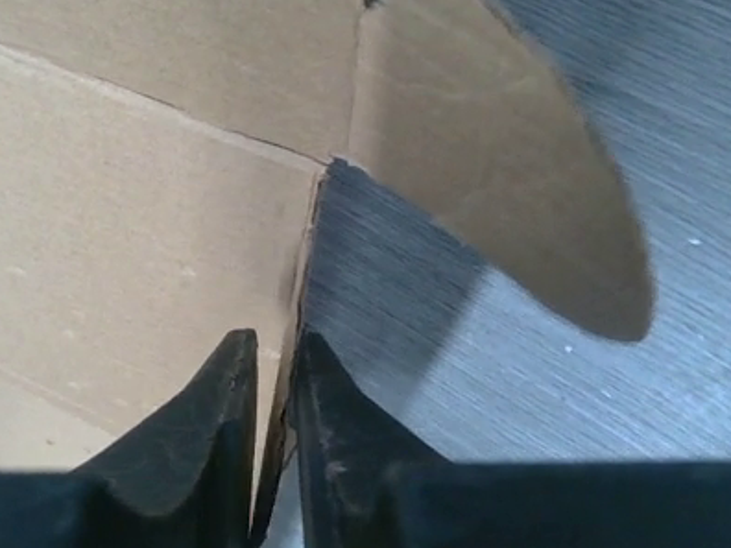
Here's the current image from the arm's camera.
distance camera the spot at column 626, row 360
27.5 cm.
Depth to the spot at column 312, row 290, please.
31.1 cm.
Need the closer of the spot at column 706, row 489 and the spot at column 635, row 107 to the camera.
The spot at column 706, row 489.
Not the pixel distance, the real one: how far is the spot at column 678, row 82 from the spot at column 706, row 489?
23.5 cm.
From where this photo was taken, how far away is the spot at column 678, row 82?
24.3 cm.
Judge whether the spot at column 665, row 279 lies more than 38 cm away from the camera.
No.
In this photo, does the spot at column 719, row 87 lie less than 10 cm from the point the shot was taken from?
No.
Not the pixel distance, the real one: how far is the spot at column 665, row 279 from the spot at column 312, row 290?
13.4 cm.
